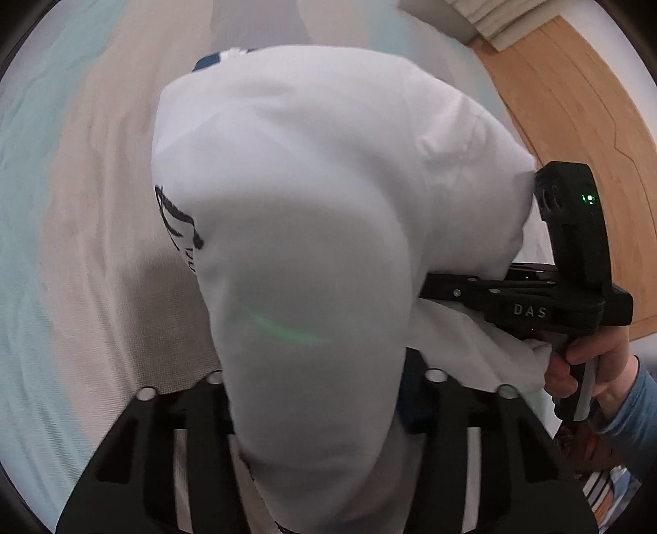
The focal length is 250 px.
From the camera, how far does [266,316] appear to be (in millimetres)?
62

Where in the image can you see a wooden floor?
(575,107)

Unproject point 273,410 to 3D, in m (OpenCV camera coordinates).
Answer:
(-0.015, 0.039, 0.062)

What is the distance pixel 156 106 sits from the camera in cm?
13.8

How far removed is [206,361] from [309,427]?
0.085 m

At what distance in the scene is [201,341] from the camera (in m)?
0.122

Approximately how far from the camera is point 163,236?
0.409 ft

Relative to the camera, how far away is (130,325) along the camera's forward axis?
0.103 m

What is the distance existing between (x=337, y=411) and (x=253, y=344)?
0.030 metres

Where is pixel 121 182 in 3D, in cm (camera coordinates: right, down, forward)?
(-13.0, -5.6, 11.5)

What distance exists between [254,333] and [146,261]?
3.95 inches

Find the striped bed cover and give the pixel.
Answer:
[90,214]

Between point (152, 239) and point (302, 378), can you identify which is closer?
point (302, 378)

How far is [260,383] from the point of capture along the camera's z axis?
0.205 feet

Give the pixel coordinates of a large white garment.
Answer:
(312, 197)

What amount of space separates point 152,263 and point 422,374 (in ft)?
0.467

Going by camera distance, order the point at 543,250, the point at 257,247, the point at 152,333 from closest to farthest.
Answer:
1. the point at 257,247
2. the point at 152,333
3. the point at 543,250

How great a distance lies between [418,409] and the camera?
69 mm

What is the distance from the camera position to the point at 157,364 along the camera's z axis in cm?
10.7

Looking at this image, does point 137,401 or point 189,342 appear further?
point 189,342
